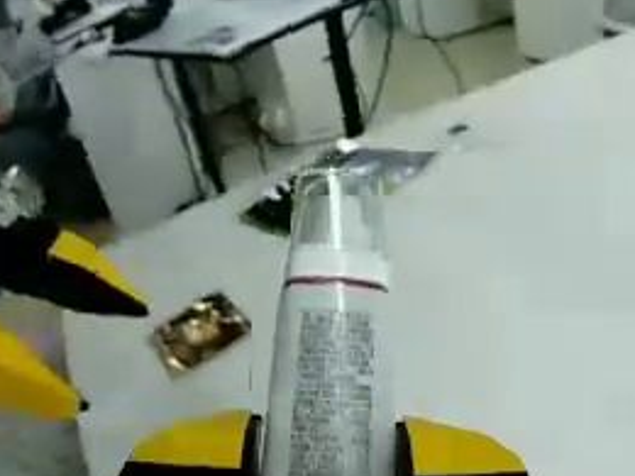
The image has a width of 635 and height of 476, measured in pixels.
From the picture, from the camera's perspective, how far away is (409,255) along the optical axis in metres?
0.358

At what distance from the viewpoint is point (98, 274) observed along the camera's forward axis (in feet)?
0.633

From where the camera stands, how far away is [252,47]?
0.532 m

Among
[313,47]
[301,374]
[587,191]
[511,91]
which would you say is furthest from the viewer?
[313,47]

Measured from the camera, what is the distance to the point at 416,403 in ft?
0.833

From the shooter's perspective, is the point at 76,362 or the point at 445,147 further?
the point at 445,147

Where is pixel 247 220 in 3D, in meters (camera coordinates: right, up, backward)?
(-0.059, 0.014, -0.442)

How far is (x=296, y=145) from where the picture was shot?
2.040 m

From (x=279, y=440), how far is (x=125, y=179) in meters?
1.793

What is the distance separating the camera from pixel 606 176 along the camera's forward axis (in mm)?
384

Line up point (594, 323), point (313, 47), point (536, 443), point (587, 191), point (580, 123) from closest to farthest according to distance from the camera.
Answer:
point (536, 443) < point (594, 323) < point (587, 191) < point (580, 123) < point (313, 47)

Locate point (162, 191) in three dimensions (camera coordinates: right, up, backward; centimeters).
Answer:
(-56.4, 16.2, -182.2)

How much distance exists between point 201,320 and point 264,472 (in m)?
0.253

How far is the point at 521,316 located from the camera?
0.286 m

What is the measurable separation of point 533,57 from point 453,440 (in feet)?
10.138

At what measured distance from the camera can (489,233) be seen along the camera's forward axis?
0.359 m

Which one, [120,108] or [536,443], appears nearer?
[536,443]

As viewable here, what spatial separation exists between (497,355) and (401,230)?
0.142 m

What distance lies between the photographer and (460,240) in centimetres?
36.0

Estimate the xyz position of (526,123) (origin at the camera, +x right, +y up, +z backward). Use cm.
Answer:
(21.6, 11.5, -49.3)

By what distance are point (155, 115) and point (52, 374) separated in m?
1.664

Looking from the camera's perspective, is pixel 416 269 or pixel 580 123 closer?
pixel 416 269

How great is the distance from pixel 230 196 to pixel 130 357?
0.674 feet
